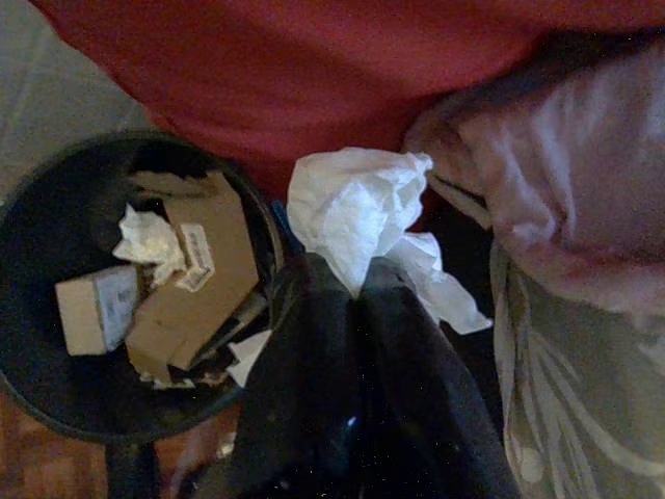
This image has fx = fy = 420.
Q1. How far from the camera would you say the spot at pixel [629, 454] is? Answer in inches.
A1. 10 in

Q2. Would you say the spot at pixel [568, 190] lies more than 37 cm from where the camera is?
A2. no

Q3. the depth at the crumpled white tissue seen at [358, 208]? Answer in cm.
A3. 8 cm

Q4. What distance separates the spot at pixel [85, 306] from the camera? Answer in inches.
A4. 18 in

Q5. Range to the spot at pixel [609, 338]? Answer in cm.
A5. 26 cm

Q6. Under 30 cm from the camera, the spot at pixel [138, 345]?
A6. no

